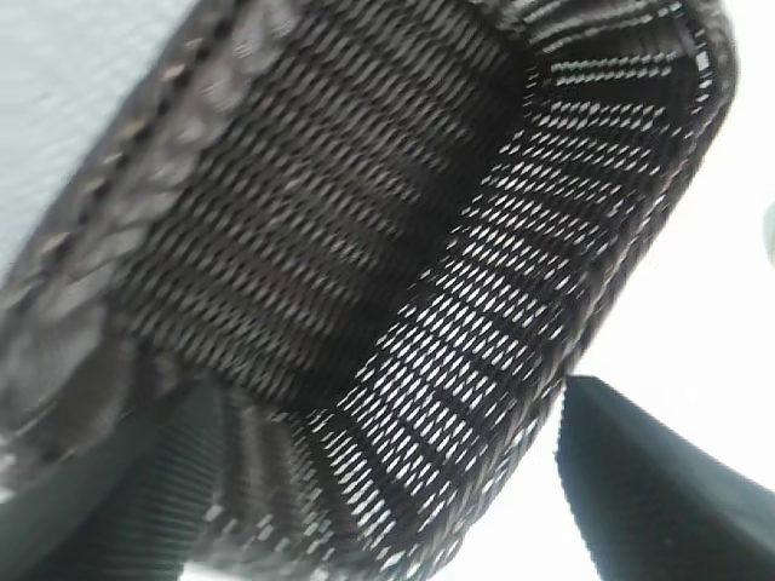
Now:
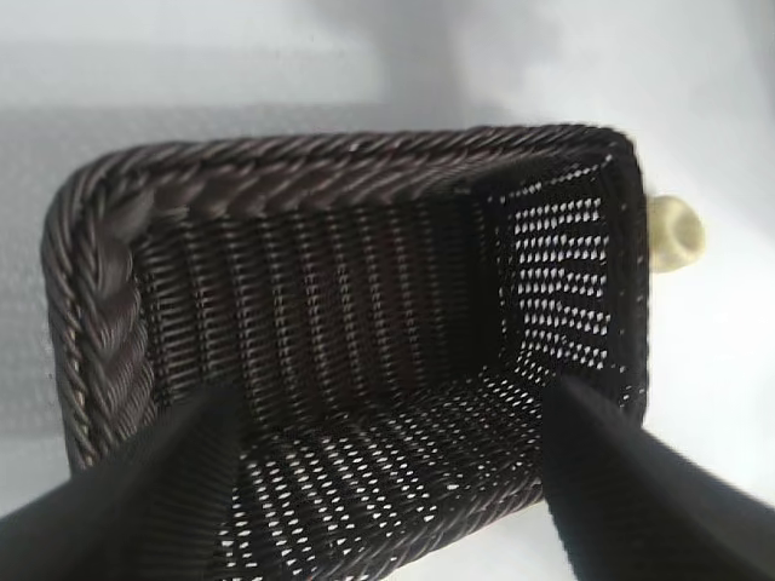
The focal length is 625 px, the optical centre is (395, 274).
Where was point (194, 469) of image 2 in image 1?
on the gripper
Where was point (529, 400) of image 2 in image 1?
hidden
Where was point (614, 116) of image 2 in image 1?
out of view
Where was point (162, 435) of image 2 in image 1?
on the gripper
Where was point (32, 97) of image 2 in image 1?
out of view
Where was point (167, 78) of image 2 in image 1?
out of view
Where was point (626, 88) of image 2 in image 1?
out of view
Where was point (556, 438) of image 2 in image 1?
on the gripper
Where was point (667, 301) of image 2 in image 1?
out of view
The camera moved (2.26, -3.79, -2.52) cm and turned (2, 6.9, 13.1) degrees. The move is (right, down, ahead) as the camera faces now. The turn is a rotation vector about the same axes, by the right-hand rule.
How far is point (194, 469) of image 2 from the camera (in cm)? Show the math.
In image 1: it moves with the camera, so can't triangulate
Depth by eye ≈ 8.6 cm
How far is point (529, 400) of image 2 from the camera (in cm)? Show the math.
In image 1: hidden, so can't triangulate
Depth by eye ≈ 36.0 cm
